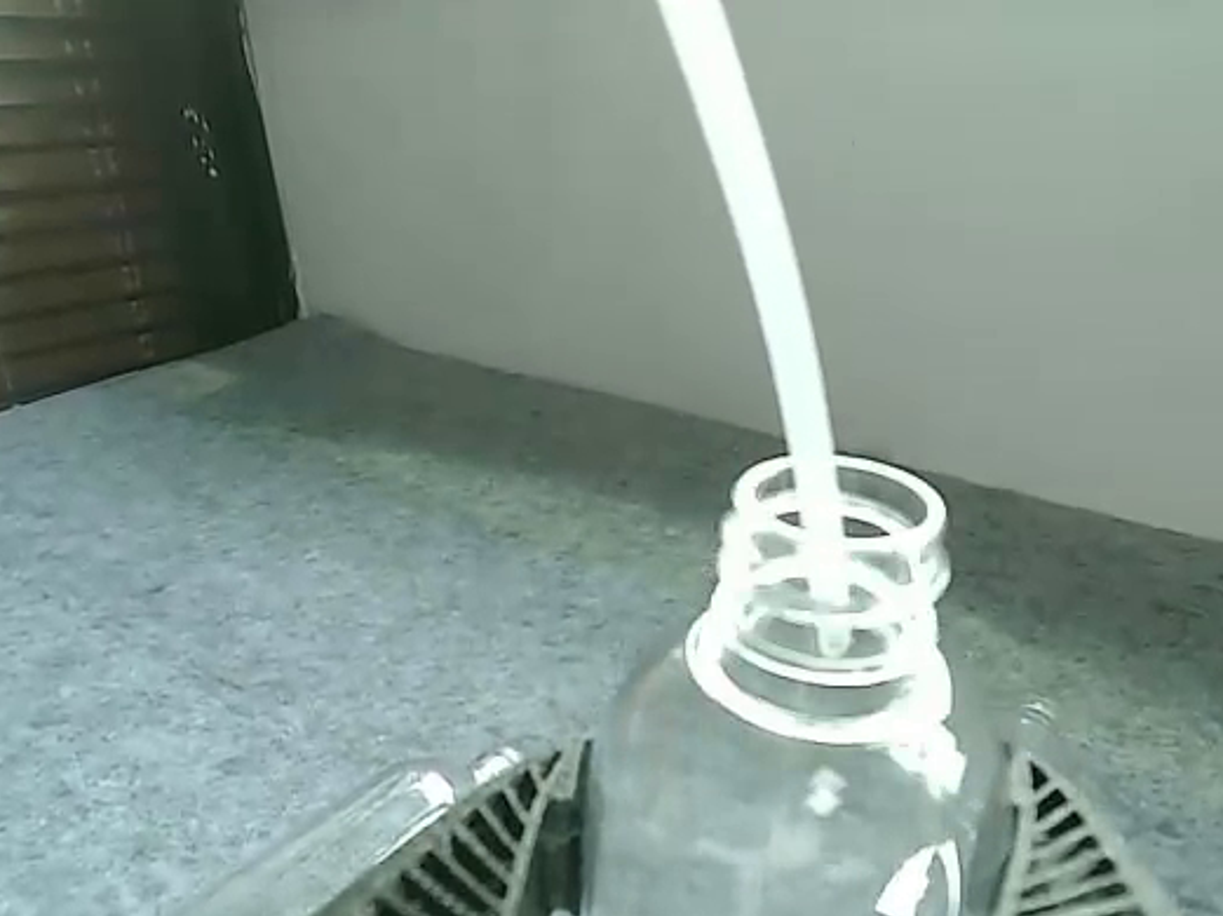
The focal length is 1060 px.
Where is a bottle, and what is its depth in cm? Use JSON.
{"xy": [796, 785], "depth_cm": 10.9}
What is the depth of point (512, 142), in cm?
57.6
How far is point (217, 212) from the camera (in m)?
0.673
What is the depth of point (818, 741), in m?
0.108
